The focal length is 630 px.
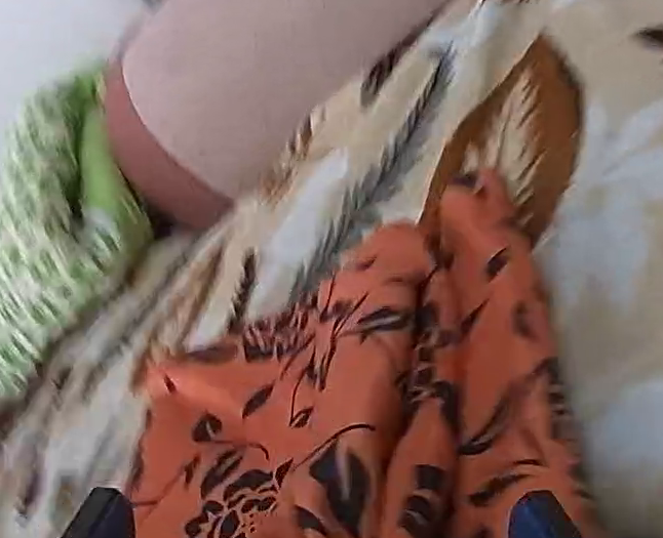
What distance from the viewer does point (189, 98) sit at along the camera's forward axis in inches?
25.20

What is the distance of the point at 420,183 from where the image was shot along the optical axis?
0.378 meters

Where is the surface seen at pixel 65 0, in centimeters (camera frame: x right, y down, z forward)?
(-39.6, -41.5, 83.4)

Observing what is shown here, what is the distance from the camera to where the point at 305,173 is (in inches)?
21.05

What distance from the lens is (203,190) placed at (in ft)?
2.256

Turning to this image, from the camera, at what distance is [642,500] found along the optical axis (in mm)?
158

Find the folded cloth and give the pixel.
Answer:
[354,525]

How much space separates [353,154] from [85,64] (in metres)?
0.639

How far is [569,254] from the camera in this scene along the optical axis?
25.4 cm

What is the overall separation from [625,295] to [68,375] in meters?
0.652

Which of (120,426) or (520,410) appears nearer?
(520,410)

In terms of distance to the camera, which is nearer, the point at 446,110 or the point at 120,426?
the point at 446,110

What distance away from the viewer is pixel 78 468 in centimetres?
56.5

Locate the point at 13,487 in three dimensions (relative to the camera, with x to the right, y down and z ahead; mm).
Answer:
(-399, 268, 685)

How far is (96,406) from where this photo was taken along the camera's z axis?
0.619m

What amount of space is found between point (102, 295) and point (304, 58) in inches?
13.61

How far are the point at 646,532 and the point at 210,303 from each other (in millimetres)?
433

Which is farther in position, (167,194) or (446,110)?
(167,194)
